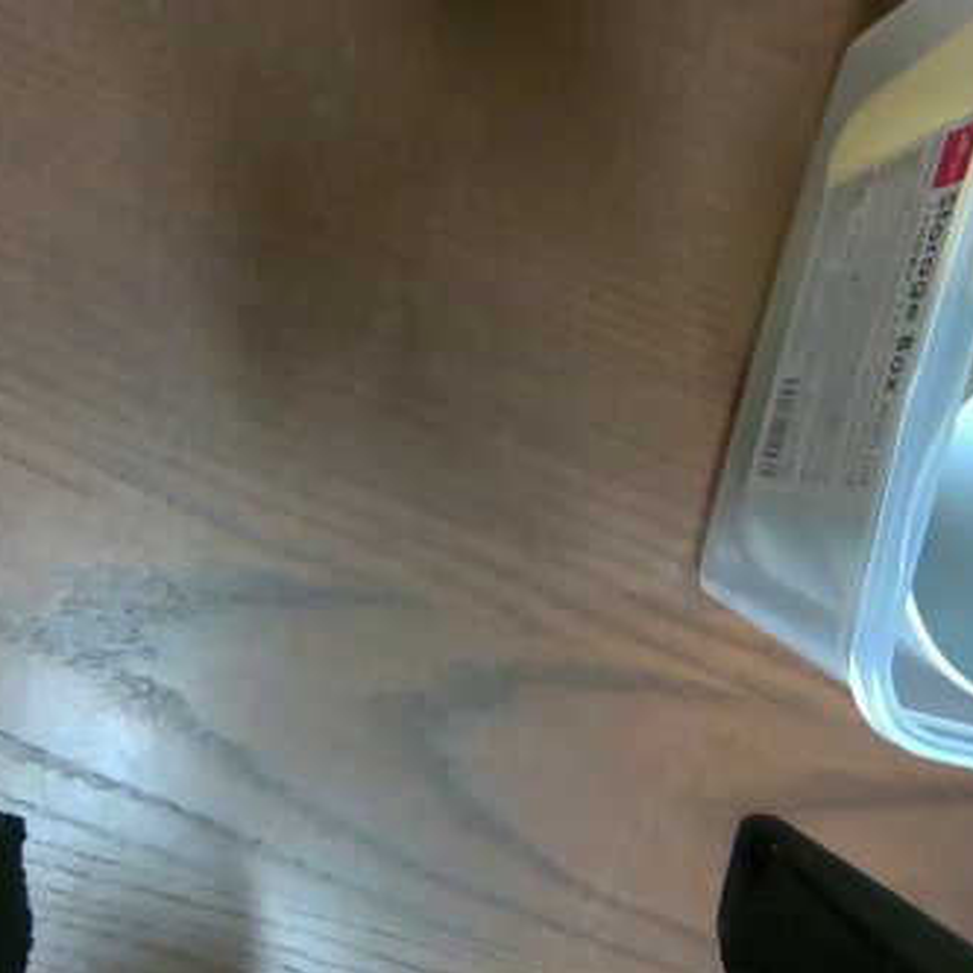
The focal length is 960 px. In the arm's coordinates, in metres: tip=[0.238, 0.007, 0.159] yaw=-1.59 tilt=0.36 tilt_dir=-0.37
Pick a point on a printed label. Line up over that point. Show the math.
Printed label: pixel (866, 294)
Where the gripper would land: (279, 578)
Gap right in the image ≈ 0.124 m
Gap up in the image ≈ 0.072 m
Image right, in the arm's axes = (cos(yaw), sin(yaw)) = (cos(-1.59), sin(-1.59)) = (-0.019, -1.000)
Image up, in the arm's axes = (-sin(yaw), cos(yaw)) = (1.000, -0.019)
Move = gap right × image right + gap up × image up = 0.124 × (-0.019, -1.000) + 0.072 × (1.000, -0.019) = (0.070, -0.125) m
New position = tip + move = (0.238, 0.007) + (0.070, -0.125) = (0.308, -0.118) m
Distance to move = √(0.070² + (-0.125)²) = 0.143 m
Lined up before the move (within 0.02 m)? 0.143 ≥ 0.02, so no
